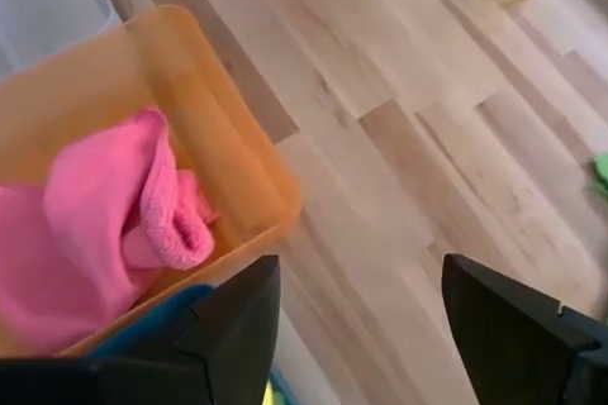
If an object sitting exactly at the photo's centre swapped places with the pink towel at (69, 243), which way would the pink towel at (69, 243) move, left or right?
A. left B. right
B.
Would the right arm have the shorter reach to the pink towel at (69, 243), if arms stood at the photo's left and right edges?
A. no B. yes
A.
